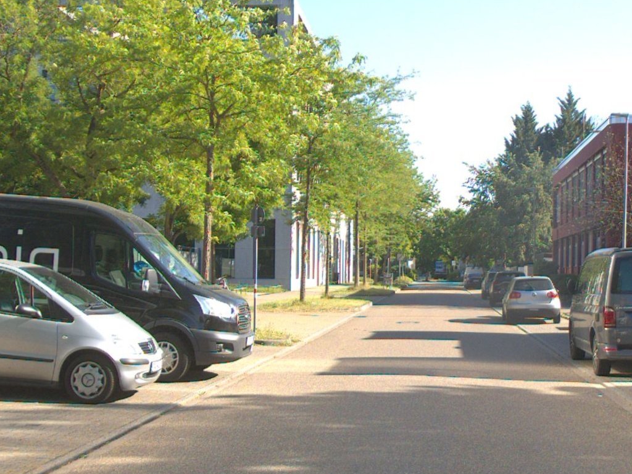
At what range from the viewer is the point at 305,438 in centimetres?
907

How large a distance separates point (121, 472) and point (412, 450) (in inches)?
97.1

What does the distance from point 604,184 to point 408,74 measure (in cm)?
2019

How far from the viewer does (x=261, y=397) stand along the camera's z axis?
40.2ft

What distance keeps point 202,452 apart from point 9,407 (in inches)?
140

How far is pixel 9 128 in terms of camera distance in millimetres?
29512

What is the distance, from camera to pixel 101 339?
468 inches

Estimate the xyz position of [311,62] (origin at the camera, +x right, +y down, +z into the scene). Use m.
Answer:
(-0.10, -3.73, 22.58)

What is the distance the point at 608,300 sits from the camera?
1514cm

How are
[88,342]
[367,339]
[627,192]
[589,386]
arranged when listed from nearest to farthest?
[88,342]
[589,386]
[367,339]
[627,192]

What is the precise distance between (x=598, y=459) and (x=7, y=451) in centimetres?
502

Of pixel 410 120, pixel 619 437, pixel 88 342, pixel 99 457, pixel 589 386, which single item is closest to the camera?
pixel 99 457

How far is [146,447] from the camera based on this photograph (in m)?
8.81

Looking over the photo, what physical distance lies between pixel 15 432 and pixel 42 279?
2.89m

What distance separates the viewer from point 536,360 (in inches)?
687

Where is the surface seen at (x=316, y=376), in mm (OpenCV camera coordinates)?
(17, 1946, 14593)

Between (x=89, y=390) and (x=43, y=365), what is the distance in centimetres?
61

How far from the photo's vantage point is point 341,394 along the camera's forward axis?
1244 cm

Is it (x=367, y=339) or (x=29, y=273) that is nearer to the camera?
(x=29, y=273)

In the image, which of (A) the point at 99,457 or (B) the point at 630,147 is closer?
(A) the point at 99,457

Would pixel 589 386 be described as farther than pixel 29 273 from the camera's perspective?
Yes

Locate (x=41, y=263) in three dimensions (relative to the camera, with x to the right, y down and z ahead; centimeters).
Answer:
(-352, 33, 1309)

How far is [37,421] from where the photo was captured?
10221mm
